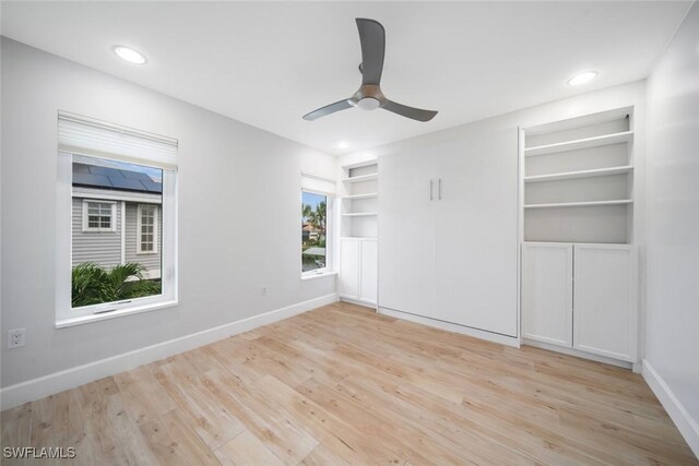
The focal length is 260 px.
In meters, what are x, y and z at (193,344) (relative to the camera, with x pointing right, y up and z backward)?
(-1.59, -1.14, -2.64)

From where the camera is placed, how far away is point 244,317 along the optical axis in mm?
3090

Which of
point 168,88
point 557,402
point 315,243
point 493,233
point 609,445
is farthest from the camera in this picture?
point 315,243

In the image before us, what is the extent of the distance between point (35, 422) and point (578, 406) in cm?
354

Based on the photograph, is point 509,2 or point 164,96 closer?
point 509,2

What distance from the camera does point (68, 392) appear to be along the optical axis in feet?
6.27

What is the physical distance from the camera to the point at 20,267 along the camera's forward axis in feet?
5.82

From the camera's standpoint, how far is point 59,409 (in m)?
1.73

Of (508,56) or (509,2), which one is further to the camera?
(508,56)

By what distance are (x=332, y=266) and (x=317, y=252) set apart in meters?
0.42

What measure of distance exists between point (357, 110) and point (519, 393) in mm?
2921

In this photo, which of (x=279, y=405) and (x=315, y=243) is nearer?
(x=279, y=405)

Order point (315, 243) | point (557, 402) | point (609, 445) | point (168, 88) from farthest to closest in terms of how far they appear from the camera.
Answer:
1. point (315, 243)
2. point (168, 88)
3. point (557, 402)
4. point (609, 445)

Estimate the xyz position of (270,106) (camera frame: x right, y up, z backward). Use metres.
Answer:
(-0.83, 1.33, -2.71)

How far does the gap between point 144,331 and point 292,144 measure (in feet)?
9.00

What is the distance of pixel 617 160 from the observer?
8.16 feet

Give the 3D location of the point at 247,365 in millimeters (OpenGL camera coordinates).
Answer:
(-921, -1192, -2326)

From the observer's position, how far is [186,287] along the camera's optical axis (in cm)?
262

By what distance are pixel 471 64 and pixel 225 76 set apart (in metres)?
2.02

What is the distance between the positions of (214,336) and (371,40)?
9.97 feet

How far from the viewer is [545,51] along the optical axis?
187 centimetres

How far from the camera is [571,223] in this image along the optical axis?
269cm

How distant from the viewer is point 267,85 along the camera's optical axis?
233cm
